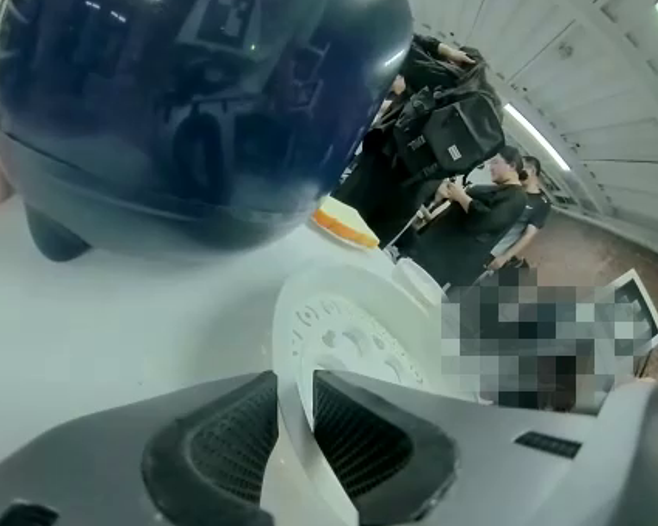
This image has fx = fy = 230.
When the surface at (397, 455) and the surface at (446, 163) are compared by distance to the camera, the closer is the surface at (397, 455).
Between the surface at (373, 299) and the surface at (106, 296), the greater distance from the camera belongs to the surface at (373, 299).
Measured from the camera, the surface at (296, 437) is 3.7in away.
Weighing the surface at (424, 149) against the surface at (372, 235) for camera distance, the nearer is the surface at (372, 235).
